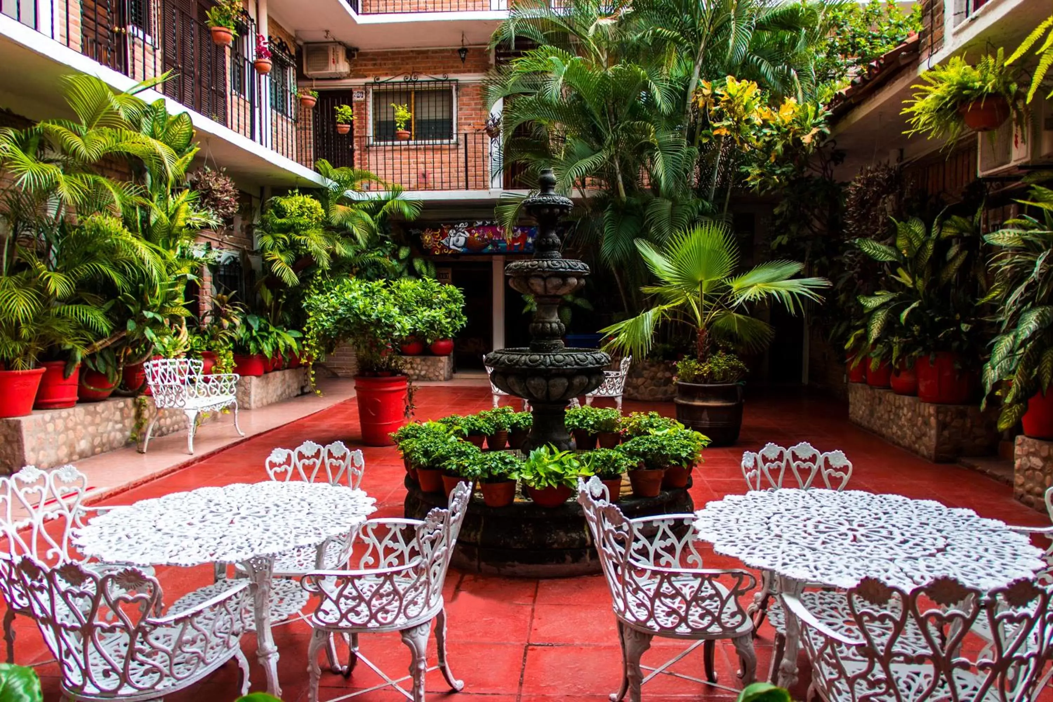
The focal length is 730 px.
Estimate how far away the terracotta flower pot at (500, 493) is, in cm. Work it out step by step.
Endpoints: (480, 487), (515, 487)
Real span ≈ 19.0 cm
Apparent span = 515 - 480 = 35 px
Depth = focal length * real span / apparent span = 730 * 19.0 / 35 = 396.3 cm
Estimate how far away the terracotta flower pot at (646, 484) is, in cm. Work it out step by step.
Endpoints: (627, 474), (664, 474)
Real span ≈ 20.7 cm
Apparent span = 664 - 627 = 37 px
Depth = focal length * real span / apparent span = 730 * 20.7 / 37 = 408.4 cm
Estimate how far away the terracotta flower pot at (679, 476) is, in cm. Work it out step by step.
Endpoints: (663, 478), (690, 478)
Real span ≈ 16.0 cm
Apparent span = 690 - 663 = 27 px
Depth = focal length * real span / apparent span = 730 * 16.0 / 27 = 432.6 cm
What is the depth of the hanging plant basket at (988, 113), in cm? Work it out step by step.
Endpoints: (961, 111), (1010, 111)
Real span ≈ 33.0 cm
Apparent span = 1010 - 961 = 49 px
Depth = focal length * real span / apparent span = 730 * 33.0 / 49 = 491.6 cm
